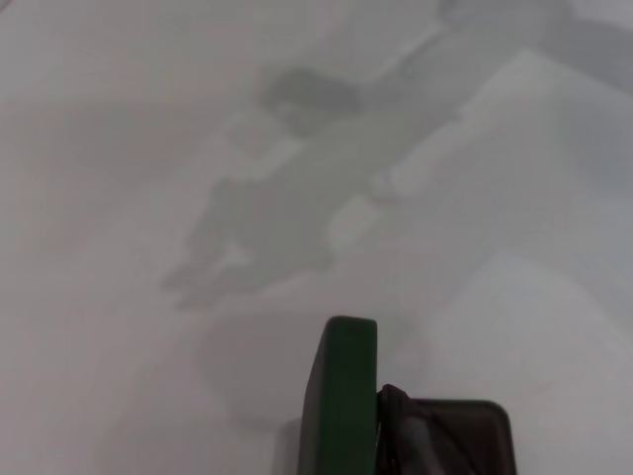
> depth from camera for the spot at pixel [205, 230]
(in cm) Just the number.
30.7
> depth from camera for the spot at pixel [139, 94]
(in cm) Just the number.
39.3
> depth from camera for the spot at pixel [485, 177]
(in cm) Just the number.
31.2
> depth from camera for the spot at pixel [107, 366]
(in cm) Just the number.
26.0
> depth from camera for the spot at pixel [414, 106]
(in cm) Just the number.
35.7
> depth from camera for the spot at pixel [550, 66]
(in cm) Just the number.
36.8
